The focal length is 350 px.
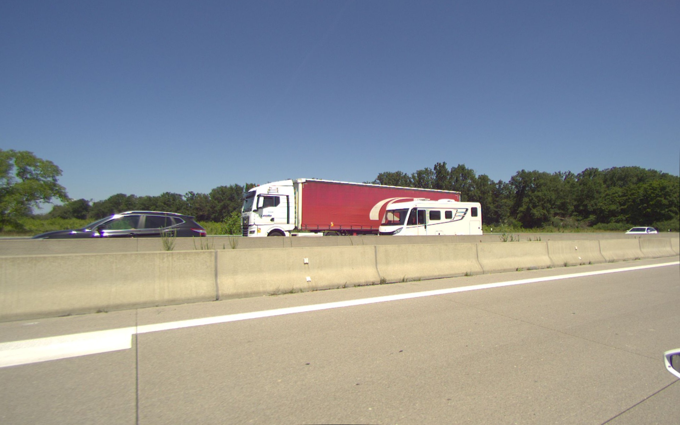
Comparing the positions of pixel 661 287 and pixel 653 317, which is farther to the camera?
pixel 661 287

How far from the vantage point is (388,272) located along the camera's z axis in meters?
8.01

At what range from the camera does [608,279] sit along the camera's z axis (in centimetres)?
866

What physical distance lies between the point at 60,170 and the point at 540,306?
60364 mm

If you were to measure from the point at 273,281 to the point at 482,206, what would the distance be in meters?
19.7

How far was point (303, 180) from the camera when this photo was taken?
835 inches

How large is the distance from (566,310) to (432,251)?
11.7 ft

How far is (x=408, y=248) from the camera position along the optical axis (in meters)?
8.56

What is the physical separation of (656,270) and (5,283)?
1528 centimetres

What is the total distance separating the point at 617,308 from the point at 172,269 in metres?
7.45

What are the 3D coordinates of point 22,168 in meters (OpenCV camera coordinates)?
(-41.87, -5.92, 45.58)

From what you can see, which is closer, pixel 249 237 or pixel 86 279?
pixel 86 279

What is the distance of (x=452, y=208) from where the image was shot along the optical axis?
21.6m

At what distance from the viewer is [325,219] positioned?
70.4 feet

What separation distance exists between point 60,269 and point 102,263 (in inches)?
20.2

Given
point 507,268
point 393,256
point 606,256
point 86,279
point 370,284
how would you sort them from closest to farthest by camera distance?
point 86,279 < point 370,284 < point 393,256 < point 507,268 < point 606,256

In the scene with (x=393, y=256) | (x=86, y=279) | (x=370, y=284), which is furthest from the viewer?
(x=393, y=256)

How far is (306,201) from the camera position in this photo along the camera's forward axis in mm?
20925

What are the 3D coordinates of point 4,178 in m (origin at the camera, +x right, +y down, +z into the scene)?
(-41.03, -4.24, 42.31)

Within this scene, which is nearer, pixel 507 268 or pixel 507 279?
pixel 507 279

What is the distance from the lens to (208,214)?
10.6m

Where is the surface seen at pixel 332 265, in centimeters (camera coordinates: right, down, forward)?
(-21, 103, 740)

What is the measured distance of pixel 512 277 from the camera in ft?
28.3
